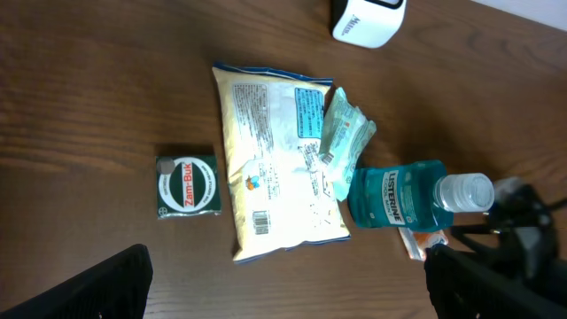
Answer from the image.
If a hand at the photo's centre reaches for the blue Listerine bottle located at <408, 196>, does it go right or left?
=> right
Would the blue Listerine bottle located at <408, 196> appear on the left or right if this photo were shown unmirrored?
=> right
